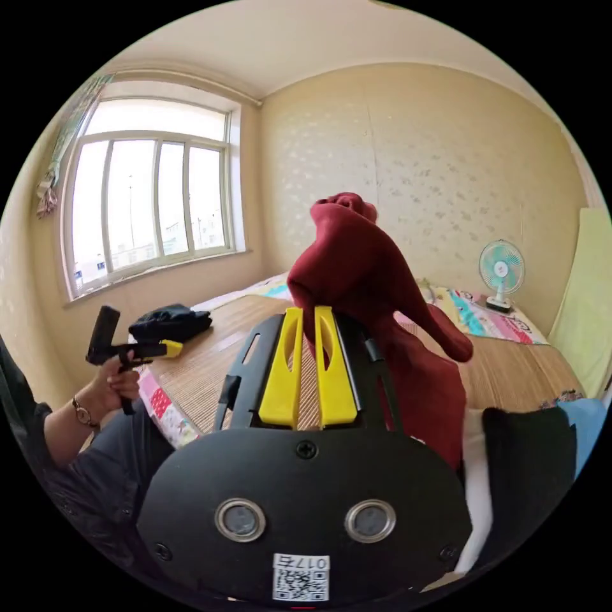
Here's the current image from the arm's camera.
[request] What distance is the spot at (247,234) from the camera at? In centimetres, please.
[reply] 180.6 centimetres
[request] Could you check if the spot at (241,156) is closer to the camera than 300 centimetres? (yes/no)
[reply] yes
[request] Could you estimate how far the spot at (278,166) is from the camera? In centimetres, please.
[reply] 155.7 centimetres
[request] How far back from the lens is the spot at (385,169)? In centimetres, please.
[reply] 111.4 centimetres
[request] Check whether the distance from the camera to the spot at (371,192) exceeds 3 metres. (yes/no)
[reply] no
